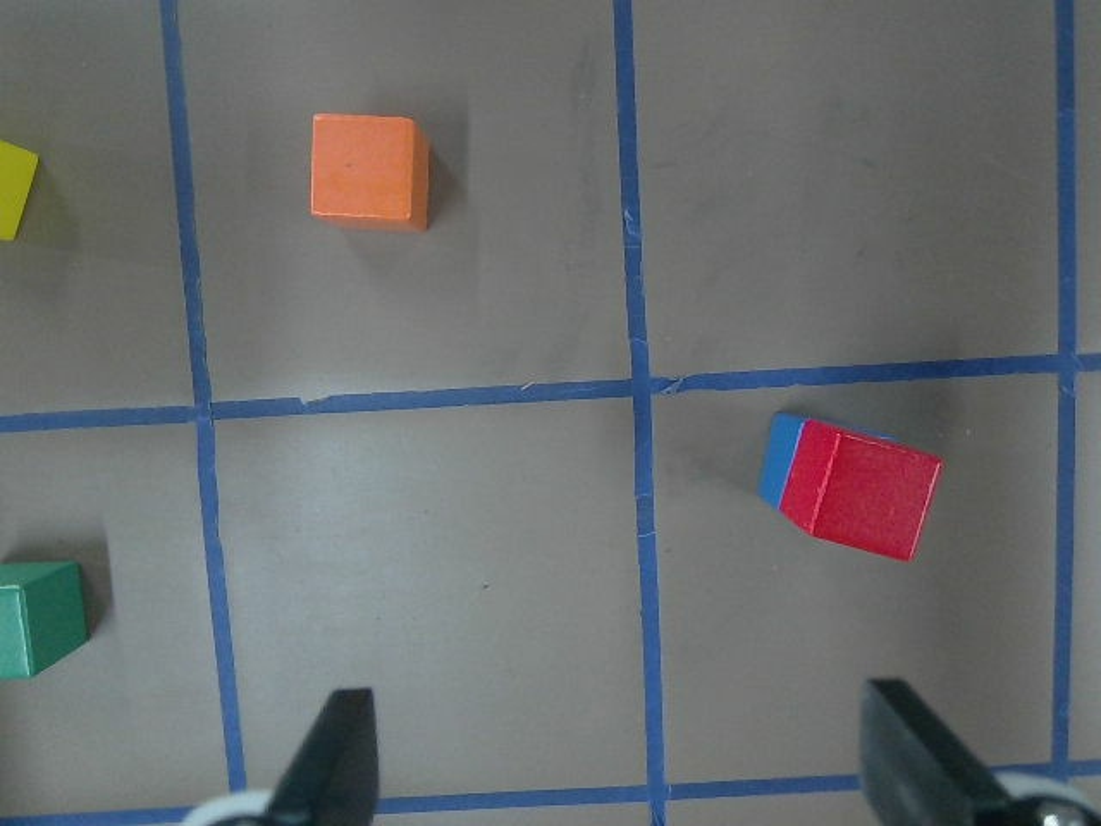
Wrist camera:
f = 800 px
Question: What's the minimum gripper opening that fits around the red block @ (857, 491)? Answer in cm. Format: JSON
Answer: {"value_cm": 6.3}

